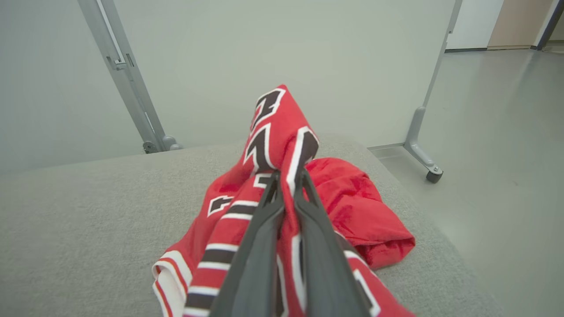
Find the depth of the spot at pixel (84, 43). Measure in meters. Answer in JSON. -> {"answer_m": 0.539}
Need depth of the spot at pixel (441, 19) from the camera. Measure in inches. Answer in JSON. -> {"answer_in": 26.1}
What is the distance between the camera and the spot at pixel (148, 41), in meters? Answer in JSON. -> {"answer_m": 0.569}
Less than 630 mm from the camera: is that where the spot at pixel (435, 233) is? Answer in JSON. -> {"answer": true}
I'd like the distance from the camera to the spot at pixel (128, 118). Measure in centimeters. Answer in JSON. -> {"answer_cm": 66.9}
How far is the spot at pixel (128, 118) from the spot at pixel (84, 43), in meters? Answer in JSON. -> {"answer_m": 0.219}
